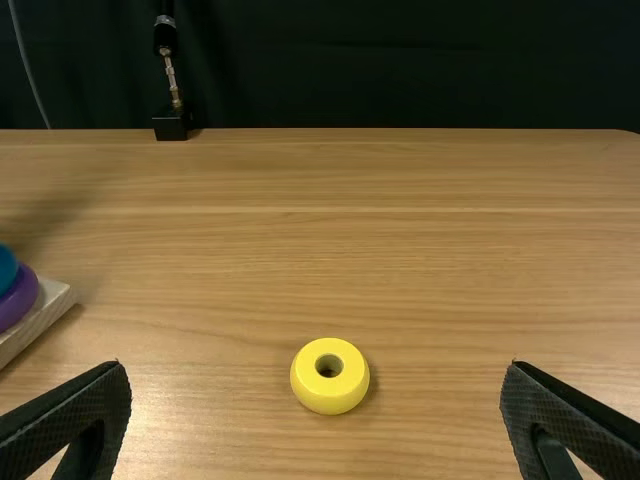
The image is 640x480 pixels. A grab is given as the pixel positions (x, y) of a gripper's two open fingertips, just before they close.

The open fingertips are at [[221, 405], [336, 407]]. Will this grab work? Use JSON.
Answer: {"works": false, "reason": "finger_hits_object"}

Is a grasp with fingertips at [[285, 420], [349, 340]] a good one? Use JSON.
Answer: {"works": true}

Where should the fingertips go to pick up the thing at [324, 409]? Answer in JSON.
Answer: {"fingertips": [[274, 381], [385, 386]]}

